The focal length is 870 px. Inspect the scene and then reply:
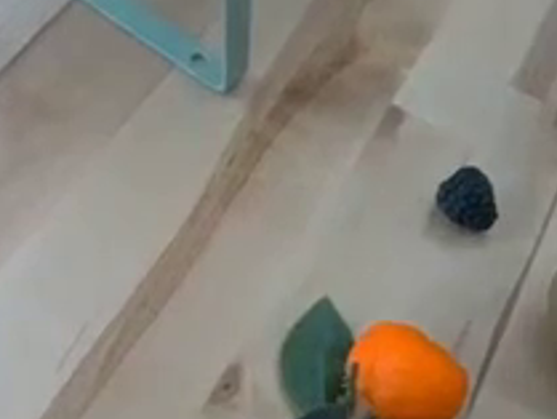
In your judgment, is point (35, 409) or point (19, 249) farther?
point (19, 249)

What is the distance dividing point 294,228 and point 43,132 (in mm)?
105

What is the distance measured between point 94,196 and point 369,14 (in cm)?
16.0

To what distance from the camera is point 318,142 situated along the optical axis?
1.251ft

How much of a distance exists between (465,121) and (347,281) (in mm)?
105

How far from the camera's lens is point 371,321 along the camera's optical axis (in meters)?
0.333

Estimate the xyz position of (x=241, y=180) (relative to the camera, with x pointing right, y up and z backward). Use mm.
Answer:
(-13, 11, -367)

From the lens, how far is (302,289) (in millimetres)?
340

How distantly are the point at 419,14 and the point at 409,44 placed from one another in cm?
2.2

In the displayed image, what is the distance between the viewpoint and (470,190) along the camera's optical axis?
352 millimetres

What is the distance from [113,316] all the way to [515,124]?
198 millimetres

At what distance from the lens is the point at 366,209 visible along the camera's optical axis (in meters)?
0.363

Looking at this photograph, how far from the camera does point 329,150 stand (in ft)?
1.243

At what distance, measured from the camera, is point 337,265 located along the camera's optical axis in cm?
34.6

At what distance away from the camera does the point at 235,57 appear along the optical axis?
0.388 meters

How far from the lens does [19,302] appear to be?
330mm

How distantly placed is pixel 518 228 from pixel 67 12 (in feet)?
0.707

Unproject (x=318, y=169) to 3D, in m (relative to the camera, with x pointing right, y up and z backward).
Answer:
(0.018, 0.017, -0.373)

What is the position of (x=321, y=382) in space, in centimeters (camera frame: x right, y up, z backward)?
(1.6, -6.2, -31.2)
